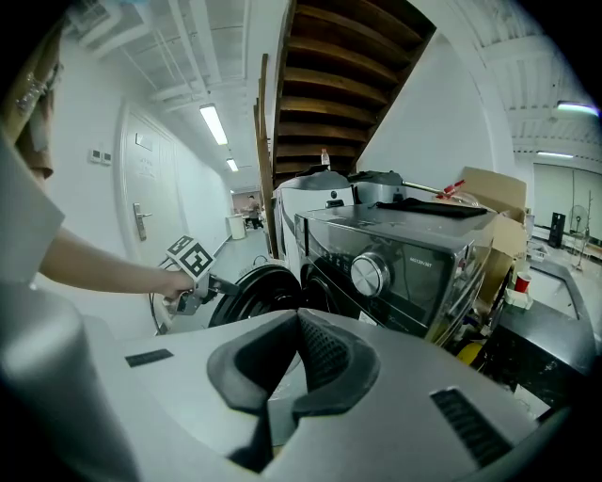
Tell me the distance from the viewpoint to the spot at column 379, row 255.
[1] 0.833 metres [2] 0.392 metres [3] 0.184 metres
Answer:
[3]
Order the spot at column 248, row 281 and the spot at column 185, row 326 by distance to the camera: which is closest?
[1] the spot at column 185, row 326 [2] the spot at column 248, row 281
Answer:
[2]
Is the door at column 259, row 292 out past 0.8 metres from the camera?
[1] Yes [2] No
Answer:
[2]
